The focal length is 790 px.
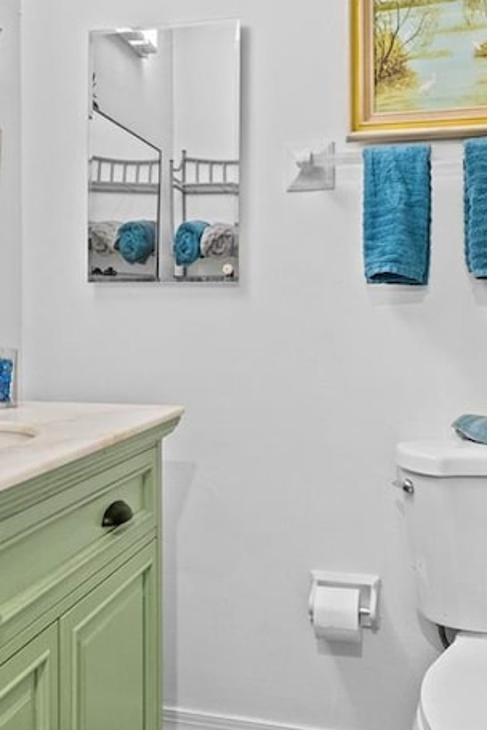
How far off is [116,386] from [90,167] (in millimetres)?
576

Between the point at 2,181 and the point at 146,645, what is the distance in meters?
1.19

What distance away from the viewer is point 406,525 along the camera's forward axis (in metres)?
1.86

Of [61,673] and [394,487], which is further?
[394,487]

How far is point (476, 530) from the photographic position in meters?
1.66

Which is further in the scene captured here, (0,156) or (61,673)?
(0,156)

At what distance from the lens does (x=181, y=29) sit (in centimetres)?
192

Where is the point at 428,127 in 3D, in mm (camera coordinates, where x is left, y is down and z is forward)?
(-422, -547, 1783)

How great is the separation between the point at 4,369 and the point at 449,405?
1.02 m

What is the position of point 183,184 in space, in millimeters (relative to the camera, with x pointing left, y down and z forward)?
(151, -454, 1947)

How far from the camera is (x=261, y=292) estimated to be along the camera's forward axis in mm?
1941

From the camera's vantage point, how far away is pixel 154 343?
79.7 inches

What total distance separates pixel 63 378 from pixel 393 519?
925 millimetres

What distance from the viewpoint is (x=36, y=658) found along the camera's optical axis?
1.16m

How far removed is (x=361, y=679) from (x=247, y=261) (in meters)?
1.05

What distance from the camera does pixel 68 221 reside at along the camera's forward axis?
208 centimetres

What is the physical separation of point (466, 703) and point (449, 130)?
118 cm

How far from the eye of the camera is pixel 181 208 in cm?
196

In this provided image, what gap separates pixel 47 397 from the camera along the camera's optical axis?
212 cm

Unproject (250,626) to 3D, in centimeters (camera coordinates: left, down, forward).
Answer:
(-2, 65, 201)
